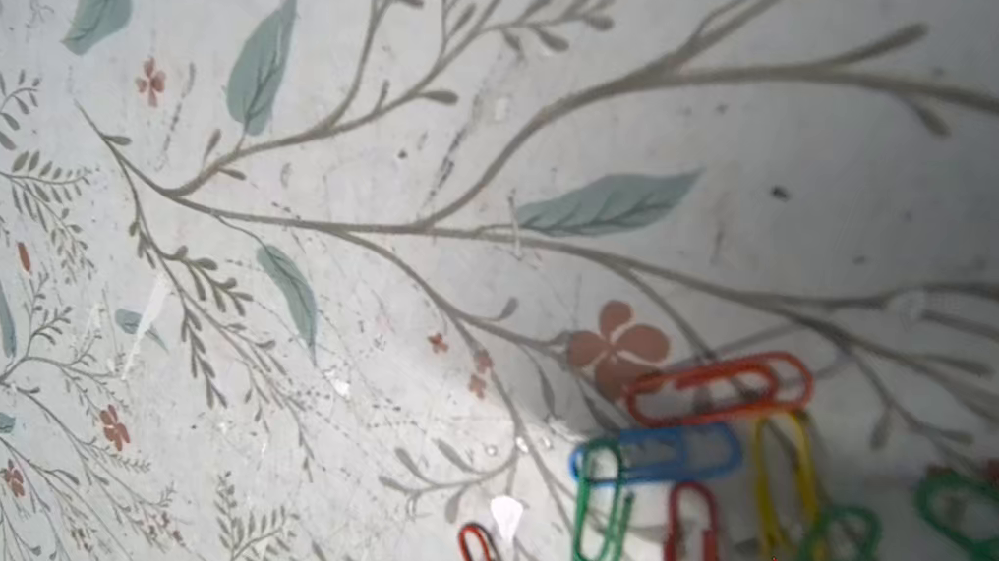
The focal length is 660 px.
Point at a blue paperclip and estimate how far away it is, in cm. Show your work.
Location: (675, 467)
Edges: (620, 459), (742, 449)
Apparent span = sqrt((742 - 620)^2 + (459 - 449)^2) = 122 px
Real span: about 1.8 cm
Distance from the camera = focal length * real span / apparent span = 660 * 1.8 / 122 = 9.7 cm
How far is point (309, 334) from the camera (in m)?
0.147
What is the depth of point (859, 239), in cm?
8.5
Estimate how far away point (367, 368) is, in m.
0.139
